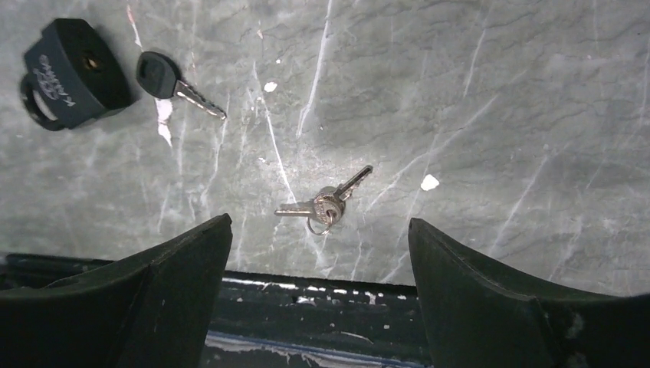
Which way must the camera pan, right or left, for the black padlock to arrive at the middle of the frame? left
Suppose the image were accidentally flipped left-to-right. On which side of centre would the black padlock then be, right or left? right
